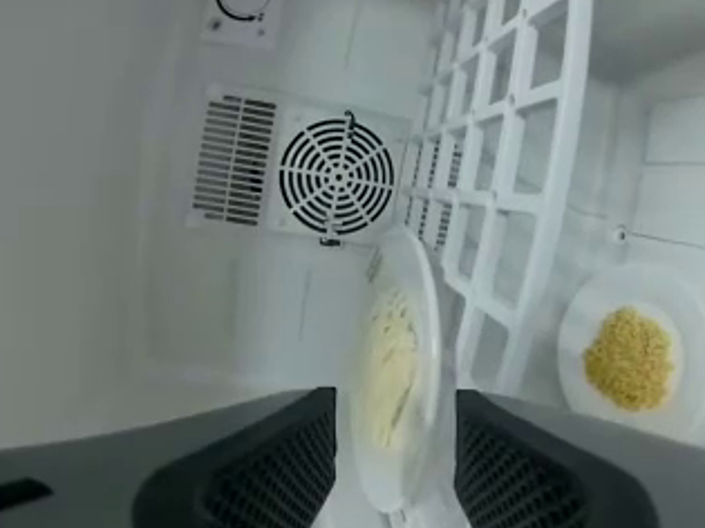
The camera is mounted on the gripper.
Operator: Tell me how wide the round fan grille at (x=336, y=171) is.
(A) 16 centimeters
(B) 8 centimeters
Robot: B
